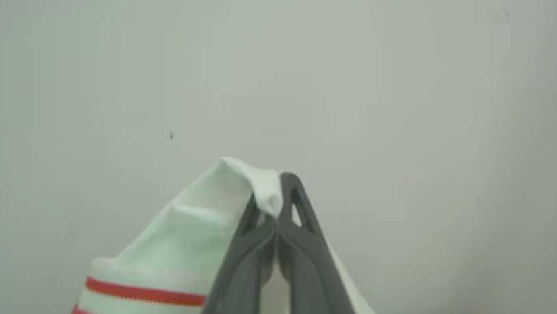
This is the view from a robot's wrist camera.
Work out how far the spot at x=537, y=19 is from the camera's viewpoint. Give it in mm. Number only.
530
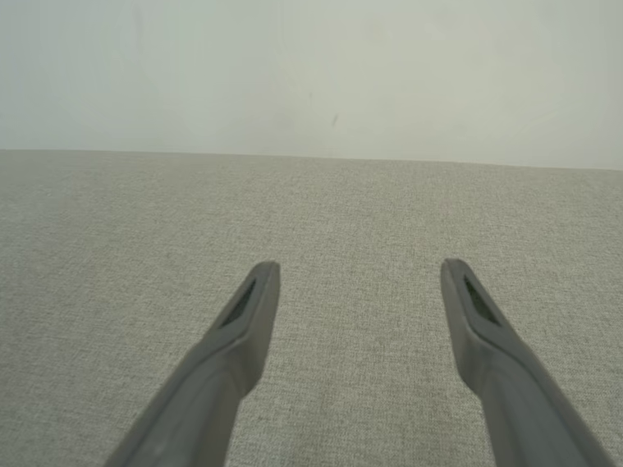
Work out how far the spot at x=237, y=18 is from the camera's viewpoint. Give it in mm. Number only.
573
